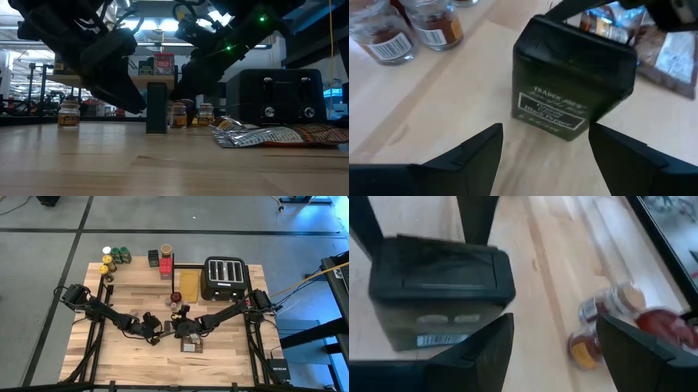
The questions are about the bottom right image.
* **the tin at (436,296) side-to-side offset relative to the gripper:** Left by 0.051 meters
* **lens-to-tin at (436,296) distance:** 0.077 meters
